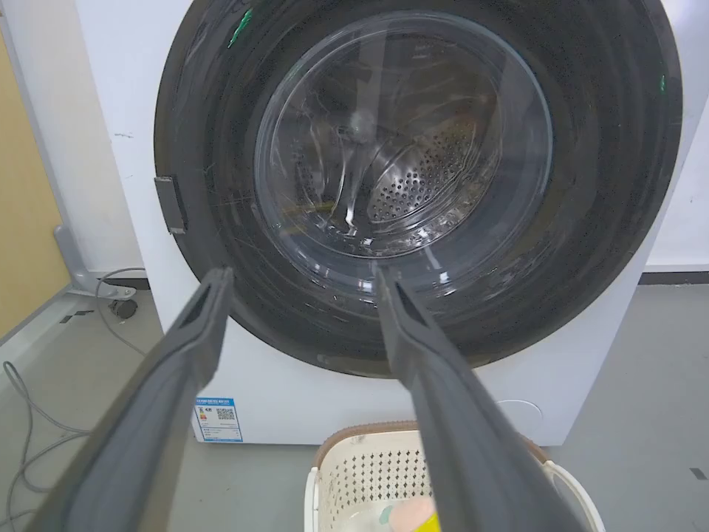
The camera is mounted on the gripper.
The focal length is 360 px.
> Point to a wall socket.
not visible
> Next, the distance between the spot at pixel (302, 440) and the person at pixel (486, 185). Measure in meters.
not in view
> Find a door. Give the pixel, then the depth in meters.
(594, 185), 0.363m
